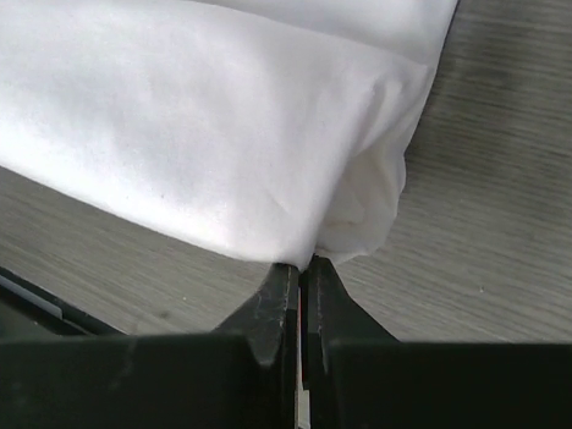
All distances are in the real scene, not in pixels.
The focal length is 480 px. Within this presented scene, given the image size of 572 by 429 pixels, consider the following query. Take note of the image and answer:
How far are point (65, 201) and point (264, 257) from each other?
0.705 feet

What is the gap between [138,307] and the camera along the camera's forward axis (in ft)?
1.02

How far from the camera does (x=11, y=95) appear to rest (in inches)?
6.74

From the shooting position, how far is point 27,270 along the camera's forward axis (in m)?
0.37

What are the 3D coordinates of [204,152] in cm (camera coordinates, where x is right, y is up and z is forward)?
(-2.4, 1.8, 14.3)

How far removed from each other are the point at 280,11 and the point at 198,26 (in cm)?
3.1

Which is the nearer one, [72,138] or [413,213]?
[72,138]

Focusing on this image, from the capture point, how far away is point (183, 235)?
0.15 m

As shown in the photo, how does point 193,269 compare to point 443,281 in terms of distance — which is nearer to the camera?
point 443,281

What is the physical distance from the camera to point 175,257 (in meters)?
0.27

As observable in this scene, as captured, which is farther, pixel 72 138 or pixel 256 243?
pixel 72 138

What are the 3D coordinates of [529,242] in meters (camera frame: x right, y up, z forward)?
(0.087, -0.010, 0.166)

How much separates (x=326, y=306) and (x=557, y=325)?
122mm

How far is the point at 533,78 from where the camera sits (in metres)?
0.14

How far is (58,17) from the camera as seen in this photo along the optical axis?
17.4 centimetres

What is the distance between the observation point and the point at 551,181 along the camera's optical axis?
0.502 ft

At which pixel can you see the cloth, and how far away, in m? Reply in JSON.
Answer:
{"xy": [168, 110], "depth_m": 0.149}

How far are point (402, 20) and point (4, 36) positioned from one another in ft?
0.47
